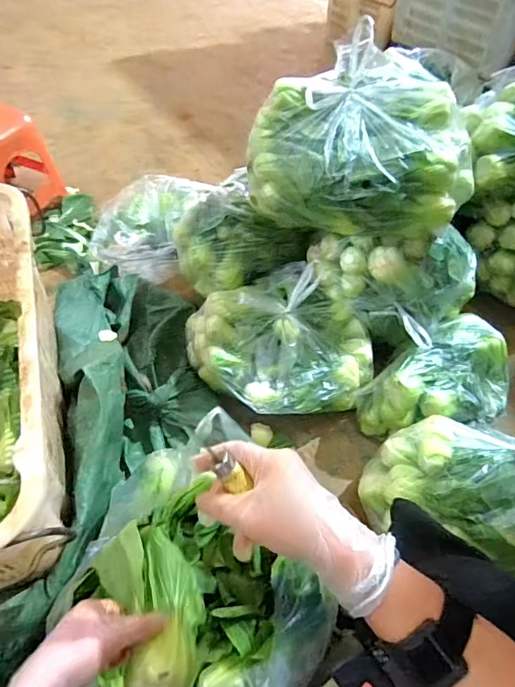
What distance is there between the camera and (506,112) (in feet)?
2.977

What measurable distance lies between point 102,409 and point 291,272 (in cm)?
45.4

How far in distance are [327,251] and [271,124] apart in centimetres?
26.0

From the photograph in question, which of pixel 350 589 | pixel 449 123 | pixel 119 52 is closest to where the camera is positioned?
pixel 350 589

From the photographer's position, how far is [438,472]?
25.79 inches

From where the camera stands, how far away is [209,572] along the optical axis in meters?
0.614

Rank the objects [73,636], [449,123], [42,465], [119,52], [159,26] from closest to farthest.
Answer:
[73,636] < [42,465] < [449,123] < [119,52] < [159,26]

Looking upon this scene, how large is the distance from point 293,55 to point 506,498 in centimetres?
247.9

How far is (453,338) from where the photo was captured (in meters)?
0.872

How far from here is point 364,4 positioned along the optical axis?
2071mm

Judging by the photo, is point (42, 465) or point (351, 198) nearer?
point (42, 465)

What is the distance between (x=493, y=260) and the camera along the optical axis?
108.1 centimetres

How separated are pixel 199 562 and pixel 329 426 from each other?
409mm

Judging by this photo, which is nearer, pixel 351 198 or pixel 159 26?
pixel 351 198

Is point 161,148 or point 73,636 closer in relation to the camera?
point 73,636

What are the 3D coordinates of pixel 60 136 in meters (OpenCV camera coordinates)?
(-0.706, -0.740, 1.614)

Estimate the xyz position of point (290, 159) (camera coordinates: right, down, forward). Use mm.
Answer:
(58, -324, 779)

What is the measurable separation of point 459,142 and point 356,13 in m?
1.826

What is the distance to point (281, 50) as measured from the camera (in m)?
2.373

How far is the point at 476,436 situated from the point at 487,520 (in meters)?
0.175

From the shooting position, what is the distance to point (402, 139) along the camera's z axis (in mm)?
741

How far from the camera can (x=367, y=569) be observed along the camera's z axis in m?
0.294

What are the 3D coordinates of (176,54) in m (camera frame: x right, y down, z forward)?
(-0.407, -1.449, 2.255)
